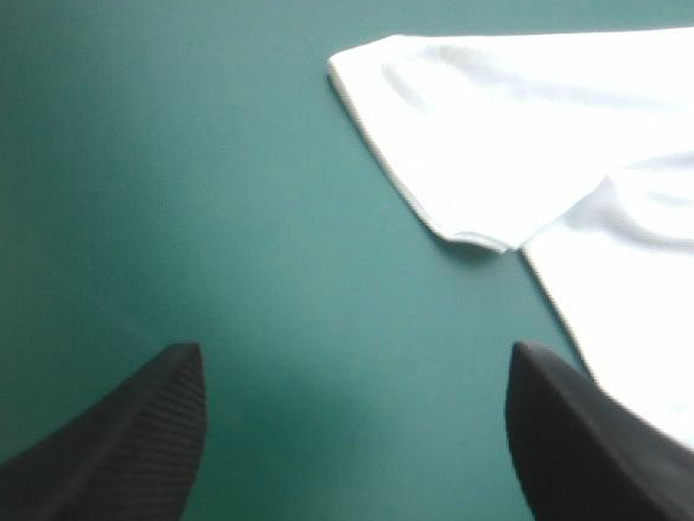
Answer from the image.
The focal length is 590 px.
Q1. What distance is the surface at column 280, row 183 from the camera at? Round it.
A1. Approximately 33 centimeters.

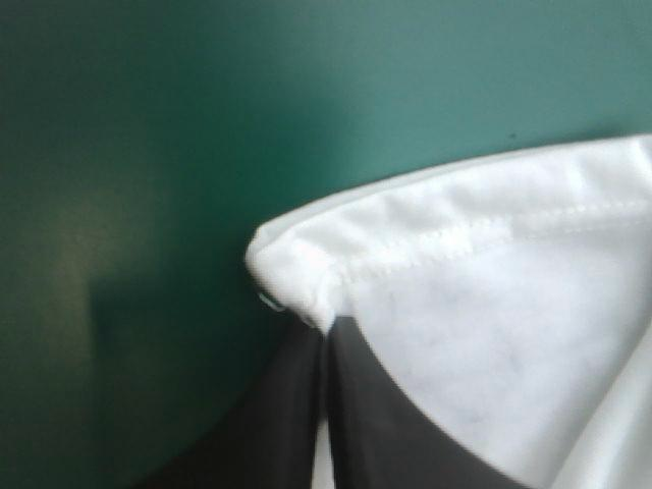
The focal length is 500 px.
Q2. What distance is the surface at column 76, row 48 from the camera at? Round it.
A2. Approximately 10 centimeters.

